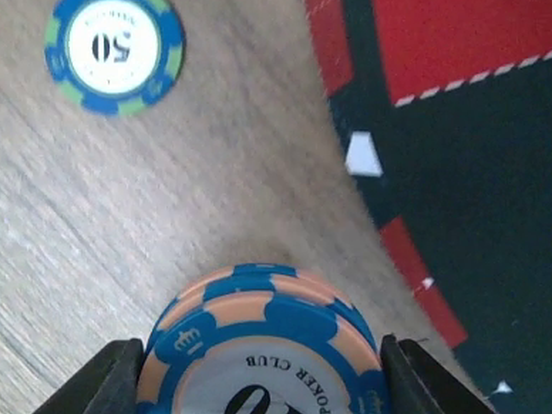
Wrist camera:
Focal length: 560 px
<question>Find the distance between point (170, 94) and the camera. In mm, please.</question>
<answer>The distance between the lens and point (170, 94) is 161 mm.</answer>
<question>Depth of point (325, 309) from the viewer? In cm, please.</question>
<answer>In this image, the depth of point (325, 309) is roughly 8.3 cm.</answer>
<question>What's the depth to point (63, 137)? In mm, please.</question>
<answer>From the lens, point (63, 137) is about 162 mm away.</answer>
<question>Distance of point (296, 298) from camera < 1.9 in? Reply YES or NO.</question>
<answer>NO</answer>
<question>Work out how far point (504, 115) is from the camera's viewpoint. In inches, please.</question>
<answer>Point (504, 115) lies at roughly 6.4 in from the camera.</answer>
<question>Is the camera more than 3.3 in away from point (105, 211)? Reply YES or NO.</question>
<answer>YES</answer>
